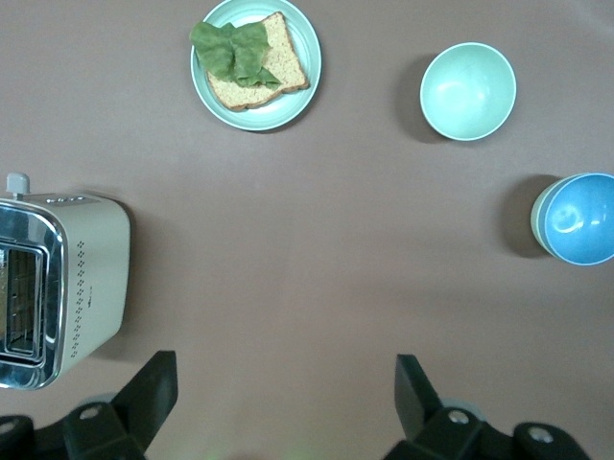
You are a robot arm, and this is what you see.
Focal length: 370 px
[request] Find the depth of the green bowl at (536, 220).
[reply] 22.0 inches
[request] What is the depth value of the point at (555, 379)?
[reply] 25.3 inches
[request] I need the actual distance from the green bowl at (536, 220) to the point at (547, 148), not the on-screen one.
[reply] 4.9 inches
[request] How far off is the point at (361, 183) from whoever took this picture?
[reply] 23.9 inches
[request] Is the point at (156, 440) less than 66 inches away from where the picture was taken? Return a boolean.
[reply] true
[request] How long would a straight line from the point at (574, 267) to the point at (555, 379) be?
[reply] 7.9 inches
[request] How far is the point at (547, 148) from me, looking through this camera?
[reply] 23.1 inches
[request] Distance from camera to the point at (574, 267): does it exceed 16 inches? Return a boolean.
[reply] true
